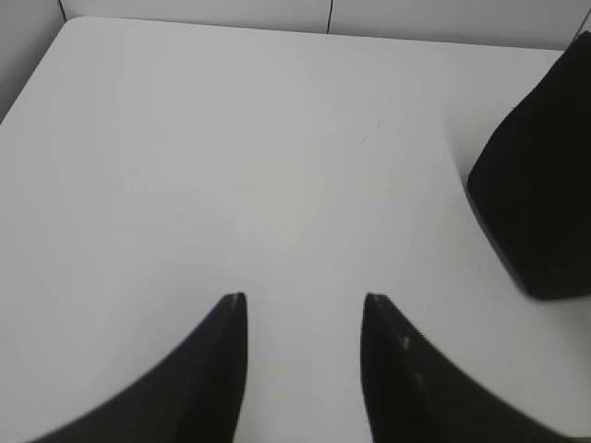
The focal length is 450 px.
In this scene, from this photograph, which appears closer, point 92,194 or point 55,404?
point 55,404

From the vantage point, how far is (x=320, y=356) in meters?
0.352

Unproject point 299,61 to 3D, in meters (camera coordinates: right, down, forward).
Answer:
(0.006, -0.200, 0.627)

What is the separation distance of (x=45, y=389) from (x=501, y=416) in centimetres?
34.2

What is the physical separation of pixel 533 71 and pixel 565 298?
1.288 ft

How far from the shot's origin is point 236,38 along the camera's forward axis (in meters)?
0.654

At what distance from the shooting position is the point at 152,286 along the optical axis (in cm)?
38.2

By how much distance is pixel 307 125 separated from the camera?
1.766ft

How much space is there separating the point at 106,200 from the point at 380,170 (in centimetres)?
28.3

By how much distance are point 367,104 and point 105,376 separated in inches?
16.46

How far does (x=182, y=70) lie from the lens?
0.592m

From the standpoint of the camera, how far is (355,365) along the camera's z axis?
0.349 m

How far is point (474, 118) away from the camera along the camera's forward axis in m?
0.571

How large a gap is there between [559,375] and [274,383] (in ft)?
0.727

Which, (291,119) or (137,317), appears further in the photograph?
(291,119)

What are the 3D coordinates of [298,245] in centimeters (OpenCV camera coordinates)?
(0.3, 3.7, 42.2)

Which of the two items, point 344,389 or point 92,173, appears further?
point 92,173

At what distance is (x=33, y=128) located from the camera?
0.497 metres

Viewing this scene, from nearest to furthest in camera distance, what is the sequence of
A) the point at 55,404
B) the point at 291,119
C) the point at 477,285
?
the point at 55,404 < the point at 477,285 < the point at 291,119

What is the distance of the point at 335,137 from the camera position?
527 millimetres

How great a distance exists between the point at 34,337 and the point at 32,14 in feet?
1.418

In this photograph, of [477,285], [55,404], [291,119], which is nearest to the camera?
[55,404]

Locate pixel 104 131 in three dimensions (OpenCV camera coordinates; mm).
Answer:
(-210, -83, 504)
